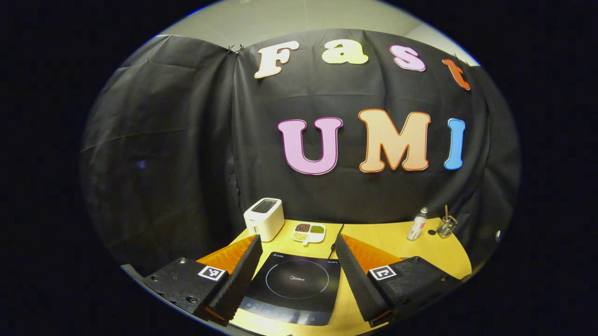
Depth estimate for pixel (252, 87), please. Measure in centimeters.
66.6 cm
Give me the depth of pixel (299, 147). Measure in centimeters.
66.6 cm
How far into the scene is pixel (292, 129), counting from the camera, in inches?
25.7 in
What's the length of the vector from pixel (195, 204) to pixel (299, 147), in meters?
0.567 m
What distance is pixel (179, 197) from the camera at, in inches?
18.2 in
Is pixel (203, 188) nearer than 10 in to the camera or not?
No
